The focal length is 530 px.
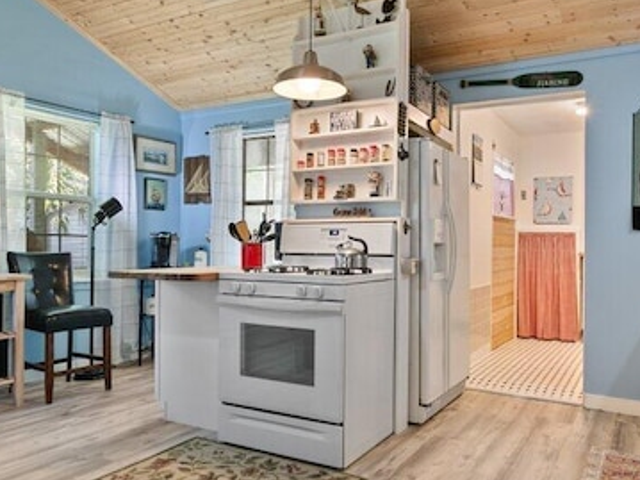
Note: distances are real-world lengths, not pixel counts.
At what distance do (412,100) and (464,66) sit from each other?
2.57ft

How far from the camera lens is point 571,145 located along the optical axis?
615 centimetres

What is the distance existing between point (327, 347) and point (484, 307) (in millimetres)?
3043

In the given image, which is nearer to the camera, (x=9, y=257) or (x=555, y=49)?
(x=555, y=49)

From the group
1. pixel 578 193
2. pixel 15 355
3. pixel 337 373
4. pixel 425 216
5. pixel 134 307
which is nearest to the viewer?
pixel 337 373

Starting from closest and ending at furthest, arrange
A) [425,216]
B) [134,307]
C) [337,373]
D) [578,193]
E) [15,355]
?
[337,373] → [425,216] → [15,355] → [134,307] → [578,193]

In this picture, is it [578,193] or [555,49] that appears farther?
[578,193]

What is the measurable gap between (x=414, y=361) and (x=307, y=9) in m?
2.59

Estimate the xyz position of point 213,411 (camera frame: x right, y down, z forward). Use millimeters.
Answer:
(-580, 954, 3079)

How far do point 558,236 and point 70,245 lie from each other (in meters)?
5.11

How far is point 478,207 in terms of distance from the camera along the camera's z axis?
5.03m

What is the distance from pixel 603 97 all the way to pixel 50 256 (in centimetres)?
423

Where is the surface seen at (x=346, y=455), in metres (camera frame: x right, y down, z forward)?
(0.14, 1.04, 2.60)

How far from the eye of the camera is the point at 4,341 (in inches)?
160

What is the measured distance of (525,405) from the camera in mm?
3527

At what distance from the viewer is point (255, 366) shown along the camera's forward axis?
9.29 feet

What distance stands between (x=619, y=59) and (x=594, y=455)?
8.26 ft

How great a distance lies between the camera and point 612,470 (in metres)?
2.49

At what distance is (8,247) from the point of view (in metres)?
4.30

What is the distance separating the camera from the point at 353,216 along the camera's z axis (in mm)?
3374

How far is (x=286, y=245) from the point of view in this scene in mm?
3595

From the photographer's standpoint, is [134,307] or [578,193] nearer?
[134,307]

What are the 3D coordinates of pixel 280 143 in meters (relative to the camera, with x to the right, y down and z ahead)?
(-0.34, -0.90, 4.92)
